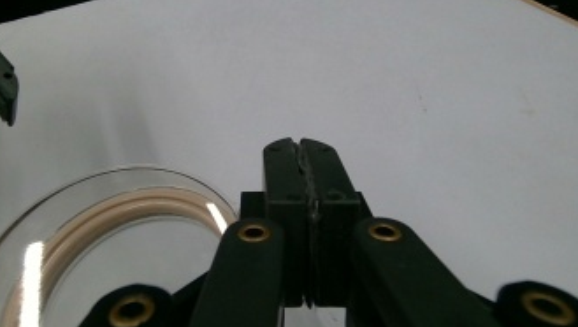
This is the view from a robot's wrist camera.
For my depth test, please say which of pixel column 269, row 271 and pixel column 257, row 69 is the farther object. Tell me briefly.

Pixel column 257, row 69, by depth.

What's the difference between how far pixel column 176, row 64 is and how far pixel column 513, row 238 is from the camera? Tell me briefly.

4.5 in.

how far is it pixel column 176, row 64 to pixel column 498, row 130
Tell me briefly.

I get 10.4 in.

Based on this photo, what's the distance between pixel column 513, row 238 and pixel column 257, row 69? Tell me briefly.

8.8 in or so.

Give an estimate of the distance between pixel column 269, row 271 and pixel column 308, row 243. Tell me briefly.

It comes to 0.8 in.

